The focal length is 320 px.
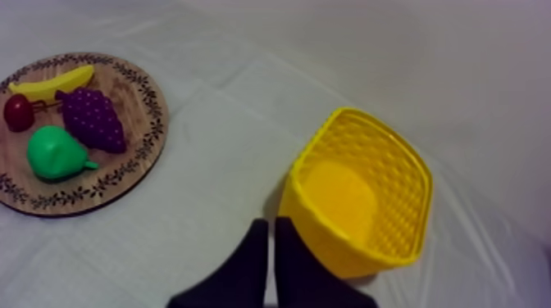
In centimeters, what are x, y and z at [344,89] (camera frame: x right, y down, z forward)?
(12.3, -13.4, 63.7)

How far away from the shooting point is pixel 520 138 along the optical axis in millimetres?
546

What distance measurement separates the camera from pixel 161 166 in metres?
0.388

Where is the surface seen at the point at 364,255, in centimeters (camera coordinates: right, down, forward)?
(7.9, 9.9, 29.8)

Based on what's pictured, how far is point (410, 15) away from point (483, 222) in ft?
1.480

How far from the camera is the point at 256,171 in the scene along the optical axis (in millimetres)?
443

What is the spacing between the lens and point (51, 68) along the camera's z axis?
1.315 feet

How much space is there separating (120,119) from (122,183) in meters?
0.113

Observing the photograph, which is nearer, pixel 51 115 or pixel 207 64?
pixel 51 115

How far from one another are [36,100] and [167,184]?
0.235 meters

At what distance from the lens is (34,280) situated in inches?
9.35

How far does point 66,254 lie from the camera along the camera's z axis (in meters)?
0.272

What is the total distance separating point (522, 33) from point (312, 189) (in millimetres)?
491

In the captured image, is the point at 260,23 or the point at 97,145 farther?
the point at 260,23

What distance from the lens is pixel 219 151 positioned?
43.9 centimetres

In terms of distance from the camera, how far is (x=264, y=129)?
50.0 centimetres

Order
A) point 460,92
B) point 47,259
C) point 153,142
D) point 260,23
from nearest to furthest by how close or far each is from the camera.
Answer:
point 47,259
point 153,142
point 460,92
point 260,23

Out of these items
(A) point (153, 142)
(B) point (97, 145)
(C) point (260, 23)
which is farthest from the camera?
(C) point (260, 23)

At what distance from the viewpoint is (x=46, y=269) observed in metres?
0.251

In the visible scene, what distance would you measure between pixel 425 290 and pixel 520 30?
49.3cm

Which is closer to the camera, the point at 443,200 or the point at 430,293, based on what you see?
the point at 430,293

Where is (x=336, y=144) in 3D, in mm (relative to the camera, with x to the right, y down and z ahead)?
(79, -16, 481)

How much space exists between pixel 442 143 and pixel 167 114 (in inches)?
21.17
